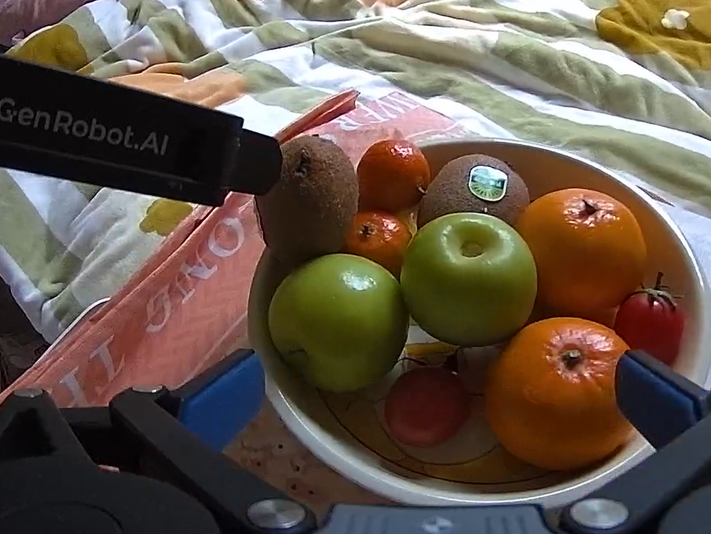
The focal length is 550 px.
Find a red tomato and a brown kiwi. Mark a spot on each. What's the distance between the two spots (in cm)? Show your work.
Red tomato: pixel (425, 411), depth ≈ 19.9 cm
Brown kiwi: pixel (449, 195), depth ≈ 25.5 cm
Gap in the image plane ≈ 8.4 cm
Depth gap = 25.5 − 19.9 = 5.6 cm
Total distance = √(gap in the image plane² + depth gap²) = √(8.4² + 5.6²) = 10.1 cm
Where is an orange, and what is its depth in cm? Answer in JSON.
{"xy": [552, 411], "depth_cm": 17.5}
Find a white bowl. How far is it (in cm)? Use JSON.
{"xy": [343, 431], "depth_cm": 19.9}
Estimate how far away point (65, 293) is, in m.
0.559
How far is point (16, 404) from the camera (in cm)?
7.0
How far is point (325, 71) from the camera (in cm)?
82.2
